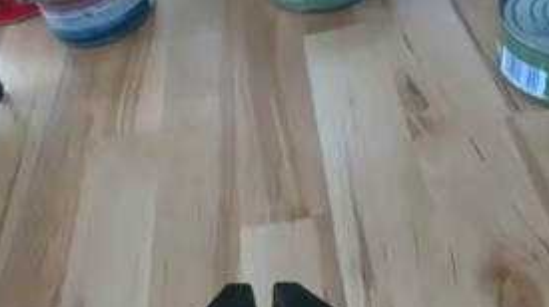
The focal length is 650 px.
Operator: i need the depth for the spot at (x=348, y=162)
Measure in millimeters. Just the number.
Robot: 325
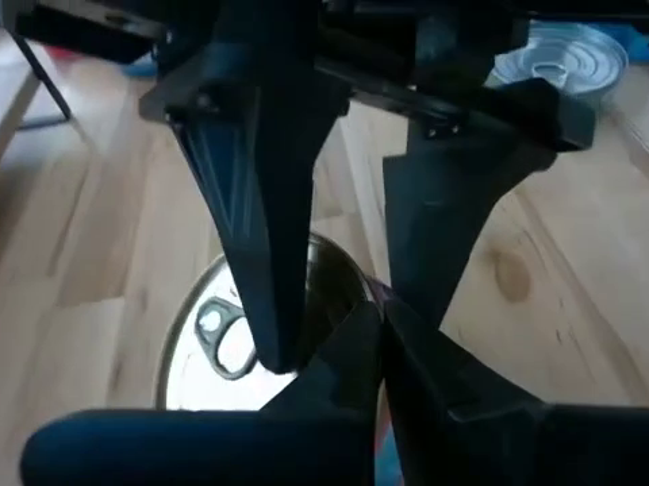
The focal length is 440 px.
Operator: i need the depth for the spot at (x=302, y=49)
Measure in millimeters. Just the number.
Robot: 91
